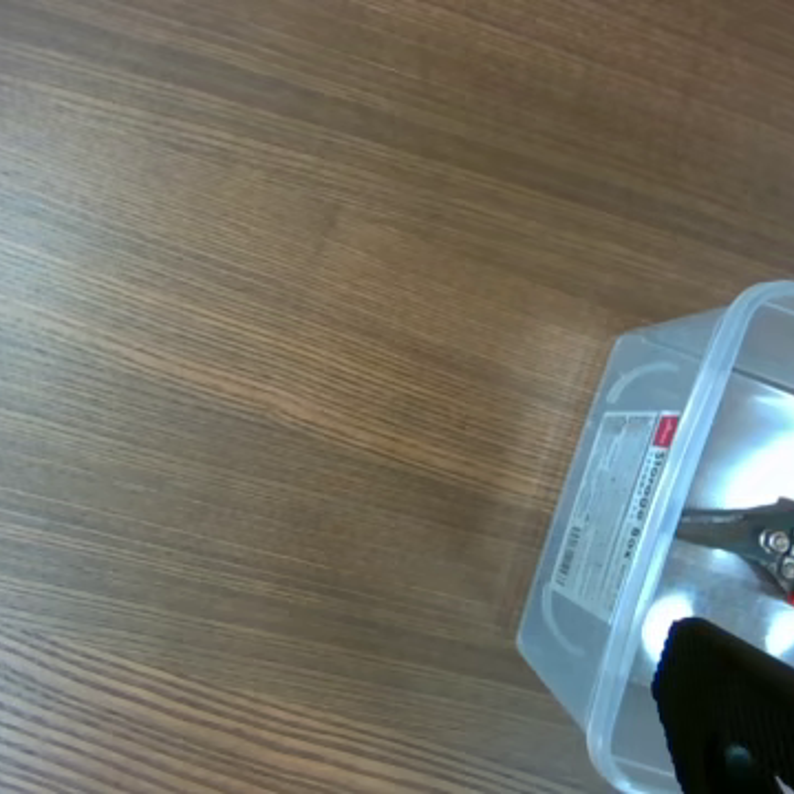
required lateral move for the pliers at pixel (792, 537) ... right
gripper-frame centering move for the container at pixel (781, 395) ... 22.7 cm to the right and 8.2 cm down
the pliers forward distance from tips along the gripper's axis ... 20.8 cm
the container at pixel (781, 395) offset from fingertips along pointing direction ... 24.8 cm
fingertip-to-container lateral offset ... 22.7 cm to the right
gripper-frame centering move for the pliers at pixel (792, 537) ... 22.5 cm to the right and 13.8 cm down
